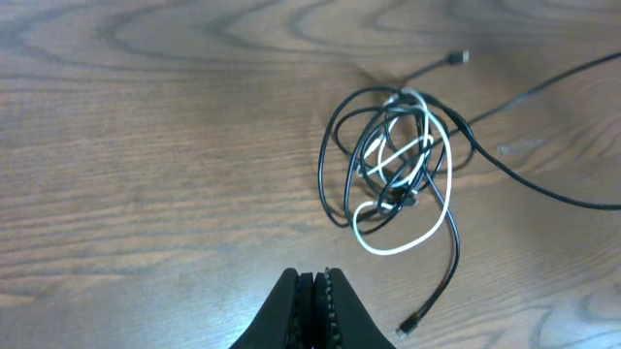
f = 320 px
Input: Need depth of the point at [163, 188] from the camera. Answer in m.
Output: around 0.321 metres
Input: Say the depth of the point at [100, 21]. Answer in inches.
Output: around 13.0 inches
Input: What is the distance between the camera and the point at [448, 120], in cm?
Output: around 42.5 centimetres
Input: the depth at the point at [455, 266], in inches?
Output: around 15.4 inches
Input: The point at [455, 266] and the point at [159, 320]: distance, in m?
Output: around 0.339 metres
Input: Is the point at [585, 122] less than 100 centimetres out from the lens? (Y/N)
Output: Y
